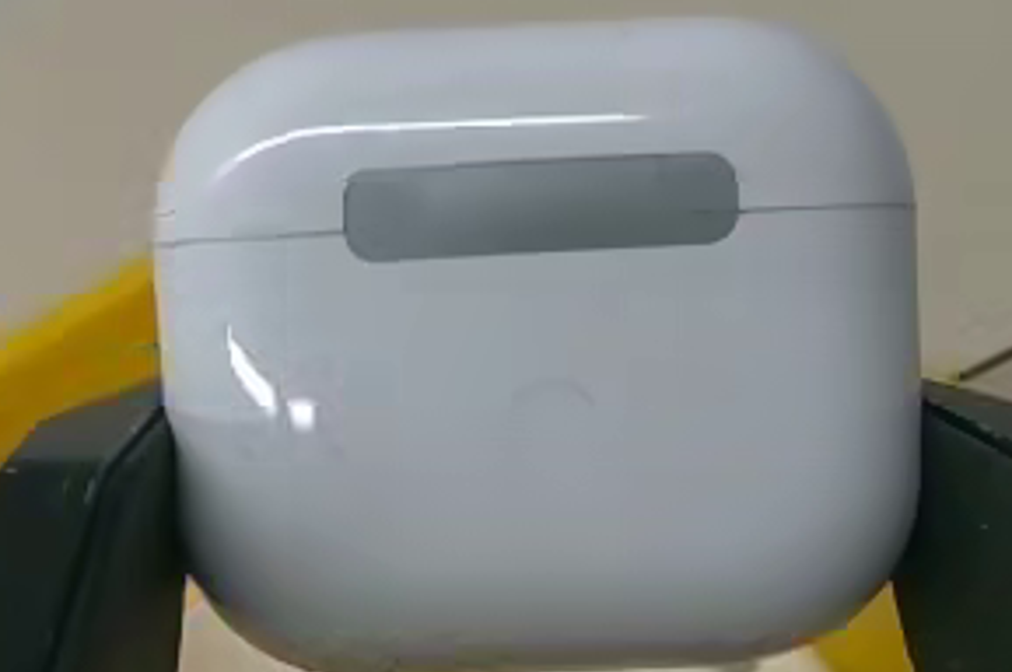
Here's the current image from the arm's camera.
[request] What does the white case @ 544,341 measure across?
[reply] about 4.9 centimeters
